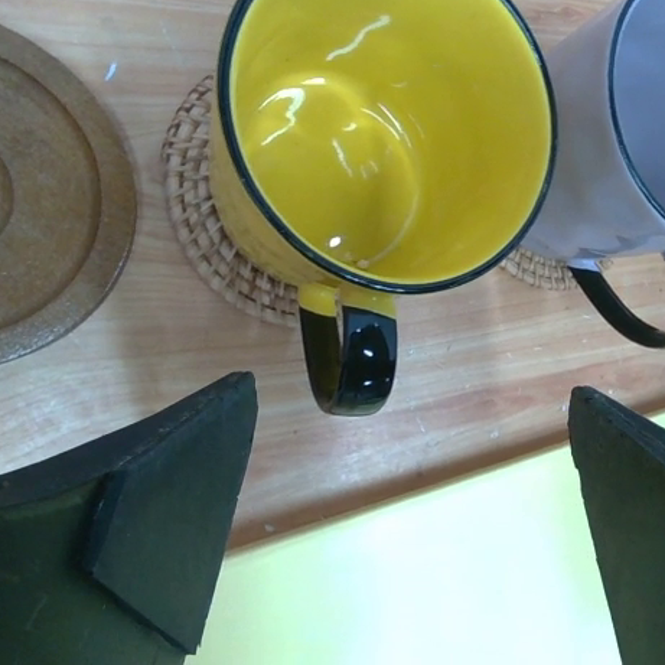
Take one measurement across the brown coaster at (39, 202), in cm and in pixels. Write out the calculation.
Real span ≈ 9.3 cm
Edge pixels: (39, 48), (39, 346)
Span in the image = 346 - 48 = 298 px
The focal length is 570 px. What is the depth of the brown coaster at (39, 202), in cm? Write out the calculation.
Distance from the camera = focal length × real span / span in the image = 570 × 9.3 / 298 = 17.8 cm
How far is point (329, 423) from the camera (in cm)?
22.5
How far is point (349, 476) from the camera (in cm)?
22.8
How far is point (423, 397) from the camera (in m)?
0.24
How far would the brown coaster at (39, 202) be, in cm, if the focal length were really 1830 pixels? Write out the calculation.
Distance from the camera = focal length × real span / span in the image = 1830 × 9.3 / 298 = 57.1 cm
